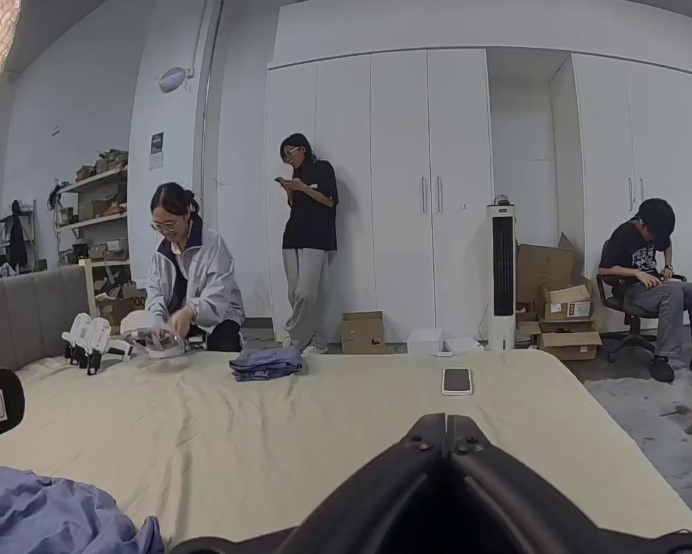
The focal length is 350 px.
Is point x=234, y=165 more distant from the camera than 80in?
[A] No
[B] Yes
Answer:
B
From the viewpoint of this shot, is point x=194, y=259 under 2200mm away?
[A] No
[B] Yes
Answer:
B
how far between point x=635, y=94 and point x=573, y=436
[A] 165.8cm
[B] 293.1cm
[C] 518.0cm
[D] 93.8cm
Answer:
B
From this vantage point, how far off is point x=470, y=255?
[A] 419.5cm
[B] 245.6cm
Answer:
B
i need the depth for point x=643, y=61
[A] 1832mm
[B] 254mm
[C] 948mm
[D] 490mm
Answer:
A
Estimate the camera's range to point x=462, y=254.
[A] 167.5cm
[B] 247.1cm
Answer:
B
